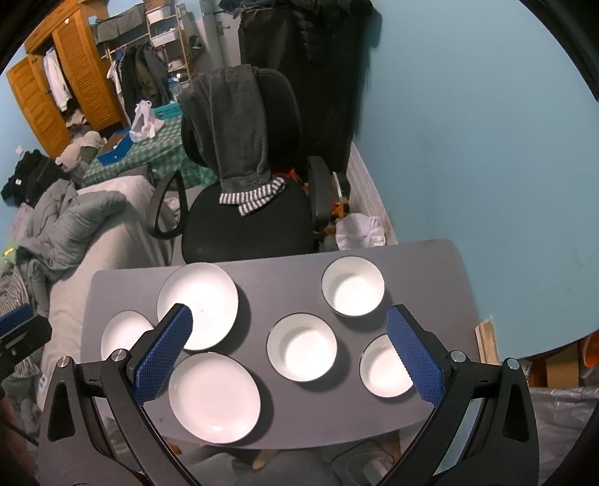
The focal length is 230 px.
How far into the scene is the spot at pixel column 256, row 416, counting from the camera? 11.6 inches
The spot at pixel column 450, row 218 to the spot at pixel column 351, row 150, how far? 30.7 inches
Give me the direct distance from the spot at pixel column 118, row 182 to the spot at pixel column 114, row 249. 16.8 inches
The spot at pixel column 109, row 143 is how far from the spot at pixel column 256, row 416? 74.9 inches
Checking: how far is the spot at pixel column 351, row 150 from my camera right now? 44.5 inches
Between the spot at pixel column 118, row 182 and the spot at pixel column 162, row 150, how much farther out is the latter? 11.4 inches
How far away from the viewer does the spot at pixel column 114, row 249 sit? 31.5 inches
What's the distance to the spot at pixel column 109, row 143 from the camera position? 47.5 inches
